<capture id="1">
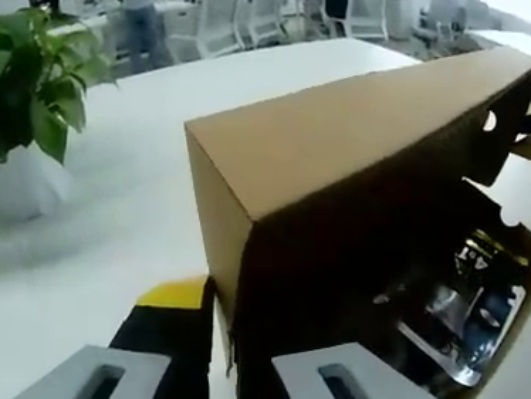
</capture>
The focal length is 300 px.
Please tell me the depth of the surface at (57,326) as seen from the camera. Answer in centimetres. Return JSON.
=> {"result_cm": 25.2}
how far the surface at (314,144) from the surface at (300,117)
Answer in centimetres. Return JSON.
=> {"result_cm": 1.5}
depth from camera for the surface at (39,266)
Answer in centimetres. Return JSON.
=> {"result_cm": 30.5}
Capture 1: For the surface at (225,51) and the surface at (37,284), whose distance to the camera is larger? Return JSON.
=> {"result": "surface at (225,51)"}
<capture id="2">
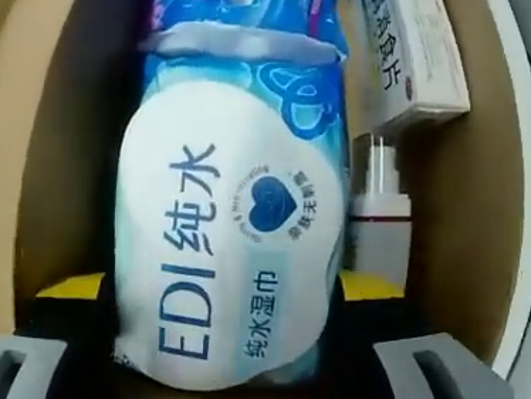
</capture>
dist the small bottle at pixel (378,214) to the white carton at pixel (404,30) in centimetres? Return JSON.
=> {"result_cm": 8.0}
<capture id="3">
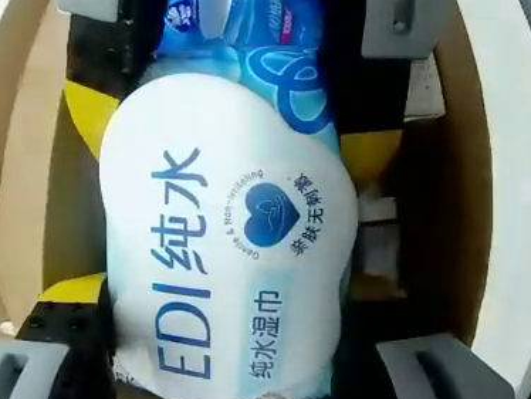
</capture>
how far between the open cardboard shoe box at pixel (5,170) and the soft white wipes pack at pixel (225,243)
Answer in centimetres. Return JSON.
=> {"result_cm": 20.6}
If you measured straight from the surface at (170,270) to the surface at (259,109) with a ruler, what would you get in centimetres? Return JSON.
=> {"result_cm": 5.1}
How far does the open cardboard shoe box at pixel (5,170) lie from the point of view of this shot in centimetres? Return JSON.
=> {"result_cm": 16.6}
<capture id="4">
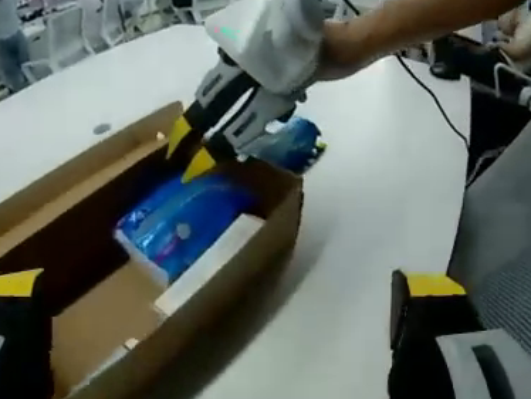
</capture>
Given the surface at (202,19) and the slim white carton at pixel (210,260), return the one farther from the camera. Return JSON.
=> {"result": "surface at (202,19)"}
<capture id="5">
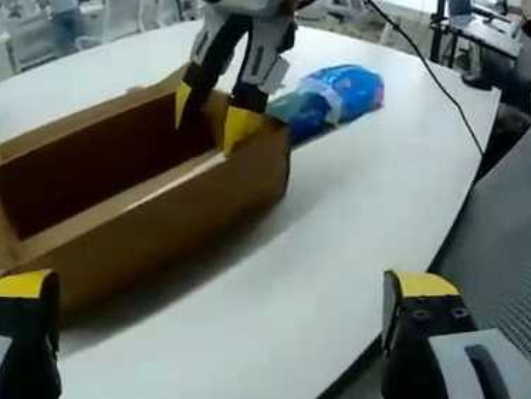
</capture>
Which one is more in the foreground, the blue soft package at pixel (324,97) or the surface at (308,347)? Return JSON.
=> {"result": "surface at (308,347)"}
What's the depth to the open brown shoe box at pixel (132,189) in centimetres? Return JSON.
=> {"result_cm": 33.2}
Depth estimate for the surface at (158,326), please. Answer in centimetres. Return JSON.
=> {"result_cm": 22.3}
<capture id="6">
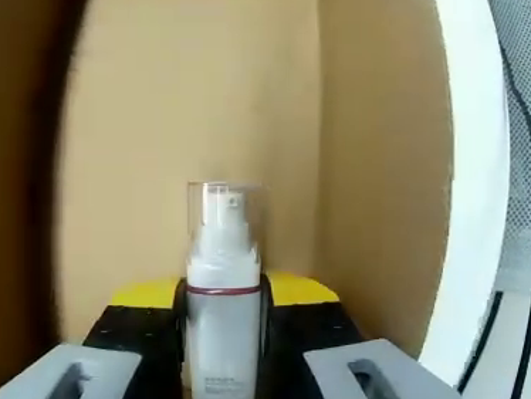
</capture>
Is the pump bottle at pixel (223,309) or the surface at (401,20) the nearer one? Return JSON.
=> {"result": "surface at (401,20)"}
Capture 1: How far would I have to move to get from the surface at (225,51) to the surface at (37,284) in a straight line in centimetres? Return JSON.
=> {"result_cm": 227.6}
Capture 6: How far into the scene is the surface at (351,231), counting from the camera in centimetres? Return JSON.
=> {"result_cm": 11.1}
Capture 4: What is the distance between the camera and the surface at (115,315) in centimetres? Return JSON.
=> {"result_cm": 25.9}
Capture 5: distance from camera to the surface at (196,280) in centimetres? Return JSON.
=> {"result_cm": 25.7}
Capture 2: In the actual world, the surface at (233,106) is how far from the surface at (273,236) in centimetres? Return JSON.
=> {"result_cm": 4.2}
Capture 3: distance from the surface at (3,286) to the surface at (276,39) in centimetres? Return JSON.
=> {"result_cm": 23.0}
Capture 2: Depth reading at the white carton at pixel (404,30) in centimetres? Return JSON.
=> {"result_cm": 10.1}
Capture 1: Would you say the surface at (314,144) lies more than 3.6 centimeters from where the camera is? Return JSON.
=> {"result": true}
